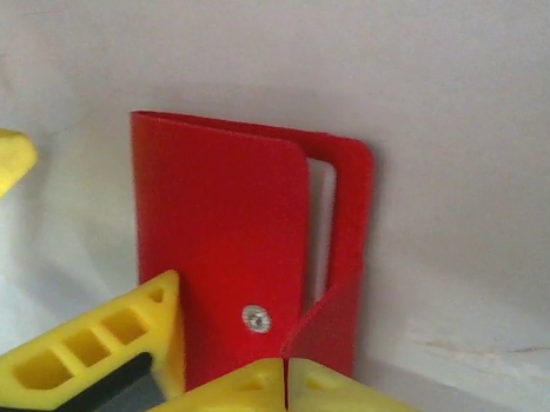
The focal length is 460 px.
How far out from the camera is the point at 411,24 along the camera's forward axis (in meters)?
0.105

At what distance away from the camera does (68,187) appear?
0.197 meters

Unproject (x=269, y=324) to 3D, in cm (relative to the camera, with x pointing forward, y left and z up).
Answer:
(12.7, 0.2, -3.3)

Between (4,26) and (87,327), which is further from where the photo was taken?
(4,26)

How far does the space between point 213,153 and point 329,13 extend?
46mm

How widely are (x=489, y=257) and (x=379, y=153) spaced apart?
3.6 cm

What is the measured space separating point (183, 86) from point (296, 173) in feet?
0.194

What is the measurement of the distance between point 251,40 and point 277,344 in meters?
0.085

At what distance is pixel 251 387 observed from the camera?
0.080 m

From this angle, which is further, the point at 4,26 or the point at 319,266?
the point at 4,26

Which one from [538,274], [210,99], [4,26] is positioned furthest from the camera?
[4,26]

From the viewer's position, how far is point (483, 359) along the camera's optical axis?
11.2 cm

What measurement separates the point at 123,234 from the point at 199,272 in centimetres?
5.7

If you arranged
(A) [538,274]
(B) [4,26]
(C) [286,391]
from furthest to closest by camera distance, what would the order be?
(B) [4,26] > (A) [538,274] > (C) [286,391]

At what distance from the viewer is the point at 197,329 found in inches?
5.76

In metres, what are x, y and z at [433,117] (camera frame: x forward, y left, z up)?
(0.107, -0.037, 0.021)

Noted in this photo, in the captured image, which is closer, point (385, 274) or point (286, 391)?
point (286, 391)

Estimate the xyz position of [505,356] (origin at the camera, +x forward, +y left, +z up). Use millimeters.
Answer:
(108, -55, -36)

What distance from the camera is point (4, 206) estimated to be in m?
0.234

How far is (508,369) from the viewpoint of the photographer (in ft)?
0.357

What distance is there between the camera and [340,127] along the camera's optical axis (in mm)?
121

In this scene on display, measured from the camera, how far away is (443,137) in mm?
107

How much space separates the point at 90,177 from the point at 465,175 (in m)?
0.143
